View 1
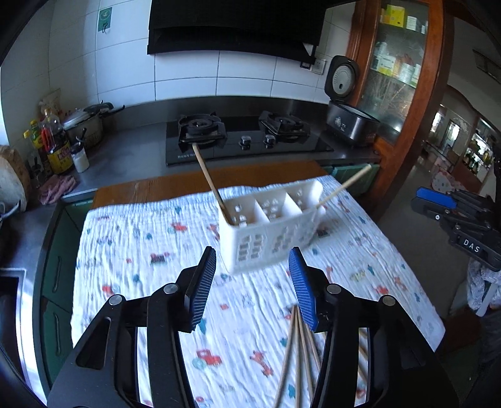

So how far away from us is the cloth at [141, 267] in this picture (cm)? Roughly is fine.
~33 cm

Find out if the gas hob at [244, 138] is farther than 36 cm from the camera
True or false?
True

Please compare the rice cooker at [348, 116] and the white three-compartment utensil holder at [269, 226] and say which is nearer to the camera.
The white three-compartment utensil holder

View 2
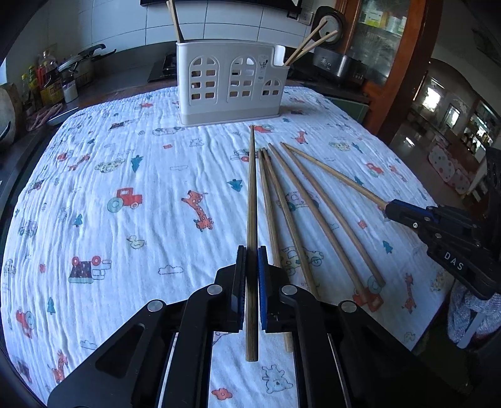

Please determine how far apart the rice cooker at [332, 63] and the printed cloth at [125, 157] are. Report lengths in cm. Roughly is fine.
~107 cm

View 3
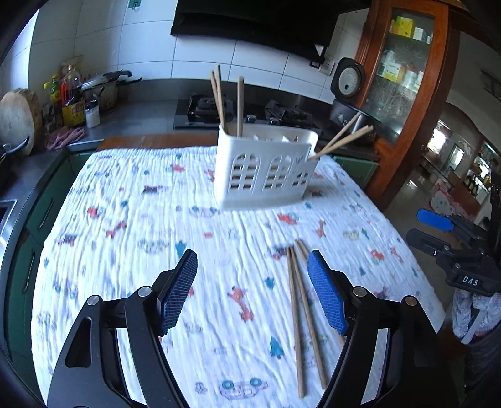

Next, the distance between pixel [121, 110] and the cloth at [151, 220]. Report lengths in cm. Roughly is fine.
~77 cm

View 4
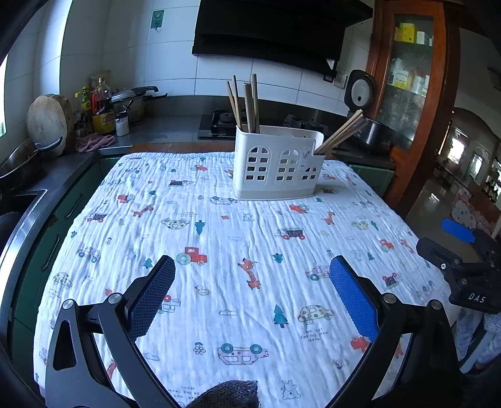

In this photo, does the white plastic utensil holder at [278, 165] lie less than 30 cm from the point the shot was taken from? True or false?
False

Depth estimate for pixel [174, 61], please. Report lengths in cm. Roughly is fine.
~84 cm

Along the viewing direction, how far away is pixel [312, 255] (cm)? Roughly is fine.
~30 cm

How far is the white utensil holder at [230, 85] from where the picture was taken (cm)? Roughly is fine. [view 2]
~26 cm

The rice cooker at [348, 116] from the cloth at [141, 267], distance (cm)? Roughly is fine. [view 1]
~109 cm

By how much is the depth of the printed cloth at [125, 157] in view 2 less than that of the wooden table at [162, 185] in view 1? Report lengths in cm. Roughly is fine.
28 cm

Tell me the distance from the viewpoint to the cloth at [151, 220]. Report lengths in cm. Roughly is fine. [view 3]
~30 cm

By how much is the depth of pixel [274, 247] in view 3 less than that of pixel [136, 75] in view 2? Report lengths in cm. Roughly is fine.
26 cm

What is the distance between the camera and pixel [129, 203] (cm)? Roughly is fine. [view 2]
~18 cm

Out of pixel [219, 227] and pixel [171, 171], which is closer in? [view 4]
Pixel [219, 227]

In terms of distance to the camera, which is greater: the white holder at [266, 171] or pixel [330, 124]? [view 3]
Pixel [330, 124]

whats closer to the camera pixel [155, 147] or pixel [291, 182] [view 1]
Pixel [291, 182]

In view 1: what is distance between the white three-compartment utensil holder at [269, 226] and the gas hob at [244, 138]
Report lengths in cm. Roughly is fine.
~56 cm

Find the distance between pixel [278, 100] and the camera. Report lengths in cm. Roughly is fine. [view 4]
~113 cm

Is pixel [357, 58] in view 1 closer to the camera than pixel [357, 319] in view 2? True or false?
False

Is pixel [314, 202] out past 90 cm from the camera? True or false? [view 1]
False

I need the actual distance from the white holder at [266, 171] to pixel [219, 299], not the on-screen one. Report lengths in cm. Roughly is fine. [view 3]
~21 cm

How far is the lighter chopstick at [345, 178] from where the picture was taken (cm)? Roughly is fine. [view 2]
~25 cm

